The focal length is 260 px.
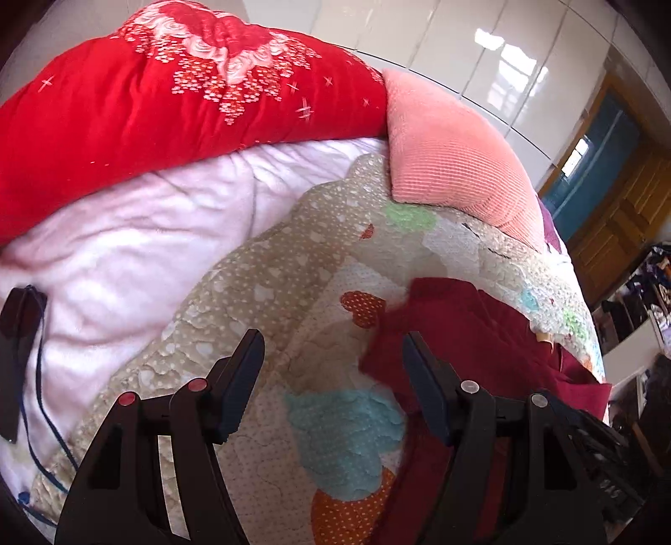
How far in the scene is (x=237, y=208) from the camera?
277 mm

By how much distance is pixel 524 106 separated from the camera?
3.697 feet

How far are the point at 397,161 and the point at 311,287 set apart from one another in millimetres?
256

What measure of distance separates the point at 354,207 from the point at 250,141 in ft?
0.59

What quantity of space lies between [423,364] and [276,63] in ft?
1.27

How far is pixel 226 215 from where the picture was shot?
0.880ft

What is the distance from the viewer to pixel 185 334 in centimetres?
16.4

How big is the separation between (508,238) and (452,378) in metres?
0.50

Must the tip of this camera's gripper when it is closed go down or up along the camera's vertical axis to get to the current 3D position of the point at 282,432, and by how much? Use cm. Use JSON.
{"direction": "down", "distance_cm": 7.2}

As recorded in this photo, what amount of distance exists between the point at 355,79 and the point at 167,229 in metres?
0.43

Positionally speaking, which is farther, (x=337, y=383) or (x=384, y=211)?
(x=384, y=211)

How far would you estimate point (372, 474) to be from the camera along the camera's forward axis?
0.14 m

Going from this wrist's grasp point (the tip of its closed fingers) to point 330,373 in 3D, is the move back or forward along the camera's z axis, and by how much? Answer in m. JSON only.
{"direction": "forward", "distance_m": 0.060}

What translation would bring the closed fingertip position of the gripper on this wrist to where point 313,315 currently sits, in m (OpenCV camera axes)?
(-0.015, 0.000, 0.090)

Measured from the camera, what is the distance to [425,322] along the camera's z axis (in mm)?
206

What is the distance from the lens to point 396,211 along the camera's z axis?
1.170 ft

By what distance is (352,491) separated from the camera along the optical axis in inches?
5.12

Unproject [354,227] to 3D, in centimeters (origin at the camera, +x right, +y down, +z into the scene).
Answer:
(2.7, -5.8, 31.4)

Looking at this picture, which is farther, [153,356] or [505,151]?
[505,151]

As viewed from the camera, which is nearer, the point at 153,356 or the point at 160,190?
the point at 153,356

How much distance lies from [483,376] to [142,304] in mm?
291

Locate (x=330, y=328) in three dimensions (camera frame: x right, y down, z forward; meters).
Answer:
(-0.001, 0.046, 0.218)

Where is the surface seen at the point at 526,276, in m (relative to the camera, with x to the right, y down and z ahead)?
(0.358, 0.004, 0.376)

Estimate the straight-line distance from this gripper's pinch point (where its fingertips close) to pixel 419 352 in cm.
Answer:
5.0

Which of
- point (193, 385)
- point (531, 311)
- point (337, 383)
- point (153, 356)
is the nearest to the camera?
point (193, 385)

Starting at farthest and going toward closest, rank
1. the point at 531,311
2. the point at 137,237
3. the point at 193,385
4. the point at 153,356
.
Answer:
the point at 531,311, the point at 137,237, the point at 153,356, the point at 193,385

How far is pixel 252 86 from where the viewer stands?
248 mm
